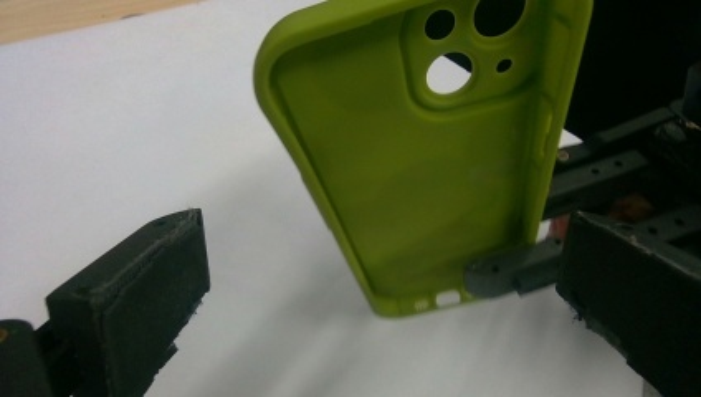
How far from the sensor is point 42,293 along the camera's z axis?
17.3 cm

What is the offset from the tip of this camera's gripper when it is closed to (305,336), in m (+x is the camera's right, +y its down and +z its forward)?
(-0.035, 0.069, 0.084)

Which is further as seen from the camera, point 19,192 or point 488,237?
point 19,192

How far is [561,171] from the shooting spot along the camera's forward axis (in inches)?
6.62

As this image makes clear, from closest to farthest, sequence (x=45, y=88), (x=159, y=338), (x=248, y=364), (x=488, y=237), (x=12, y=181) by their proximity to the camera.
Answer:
(x=159, y=338) < (x=488, y=237) < (x=248, y=364) < (x=12, y=181) < (x=45, y=88)

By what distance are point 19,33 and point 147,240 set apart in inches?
14.37

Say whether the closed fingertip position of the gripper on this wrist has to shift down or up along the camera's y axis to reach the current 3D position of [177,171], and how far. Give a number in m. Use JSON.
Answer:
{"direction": "up", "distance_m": 0.026}

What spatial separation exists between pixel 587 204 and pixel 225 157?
22.2cm

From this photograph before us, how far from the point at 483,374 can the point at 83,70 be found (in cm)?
35.2

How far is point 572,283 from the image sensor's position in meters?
0.08

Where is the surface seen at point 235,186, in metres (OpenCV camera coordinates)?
(-0.079, -0.009, 0.245)

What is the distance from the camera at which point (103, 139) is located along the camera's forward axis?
0.24 m

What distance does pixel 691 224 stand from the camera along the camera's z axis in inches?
5.40

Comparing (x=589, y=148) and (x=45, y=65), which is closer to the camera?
(x=589, y=148)

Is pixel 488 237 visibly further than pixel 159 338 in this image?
Yes

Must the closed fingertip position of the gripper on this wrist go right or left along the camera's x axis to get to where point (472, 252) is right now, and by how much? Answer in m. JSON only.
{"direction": "right", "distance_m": 0.044}

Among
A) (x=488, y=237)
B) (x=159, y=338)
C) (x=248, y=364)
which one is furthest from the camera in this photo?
(x=248, y=364)

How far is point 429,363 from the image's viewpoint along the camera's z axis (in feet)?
0.69

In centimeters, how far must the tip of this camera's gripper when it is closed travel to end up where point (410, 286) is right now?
6.8

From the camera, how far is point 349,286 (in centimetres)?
22.4

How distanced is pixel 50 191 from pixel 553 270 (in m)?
0.26

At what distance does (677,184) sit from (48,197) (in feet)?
1.04

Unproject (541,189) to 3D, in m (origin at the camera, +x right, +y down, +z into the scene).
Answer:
(0.070, -0.003, 0.130)

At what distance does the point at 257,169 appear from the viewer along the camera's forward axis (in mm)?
259

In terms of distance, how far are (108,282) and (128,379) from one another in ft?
0.06

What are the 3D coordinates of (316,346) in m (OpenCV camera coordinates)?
(-0.019, 0.081, 0.196)

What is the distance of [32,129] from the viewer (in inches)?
8.91
